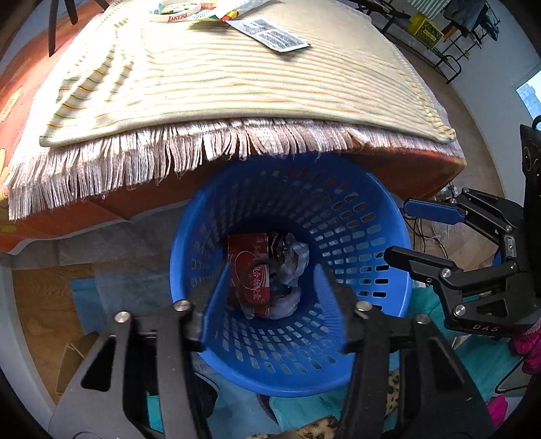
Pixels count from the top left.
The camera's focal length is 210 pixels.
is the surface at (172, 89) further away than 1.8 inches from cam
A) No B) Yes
B) Yes
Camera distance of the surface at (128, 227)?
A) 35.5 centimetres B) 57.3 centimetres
A) 35.5 centimetres
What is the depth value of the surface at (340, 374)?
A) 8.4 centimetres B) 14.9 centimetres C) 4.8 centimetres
B) 14.9 centimetres
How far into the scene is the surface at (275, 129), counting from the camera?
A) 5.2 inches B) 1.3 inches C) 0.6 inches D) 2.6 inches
A) 5.2 inches
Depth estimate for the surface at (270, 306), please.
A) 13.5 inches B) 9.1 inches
A) 13.5 inches
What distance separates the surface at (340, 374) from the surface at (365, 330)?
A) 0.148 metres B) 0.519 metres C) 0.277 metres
A) 0.148 metres
